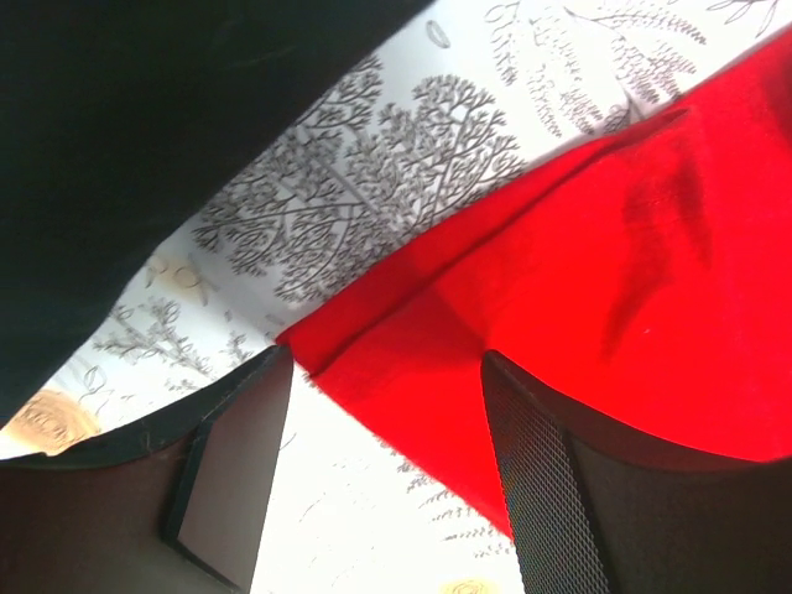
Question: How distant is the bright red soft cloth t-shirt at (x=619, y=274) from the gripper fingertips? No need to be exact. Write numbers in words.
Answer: Seven centimetres.

